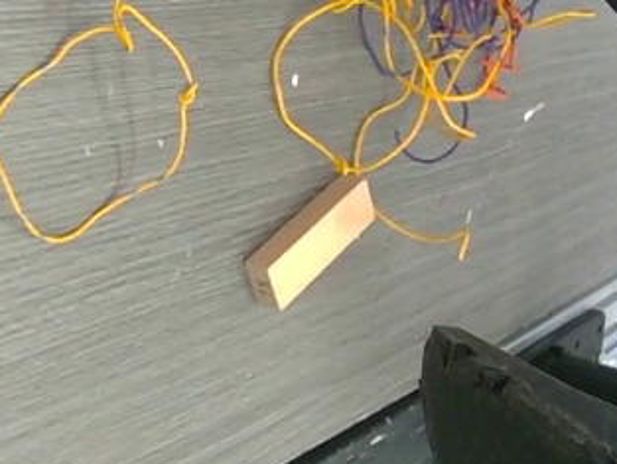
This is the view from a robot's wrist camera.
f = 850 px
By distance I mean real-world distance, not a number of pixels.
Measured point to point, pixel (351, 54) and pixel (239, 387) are 16cm apart.
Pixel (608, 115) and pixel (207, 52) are 41cm apart.
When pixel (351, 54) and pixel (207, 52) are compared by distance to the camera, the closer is pixel (207, 52).
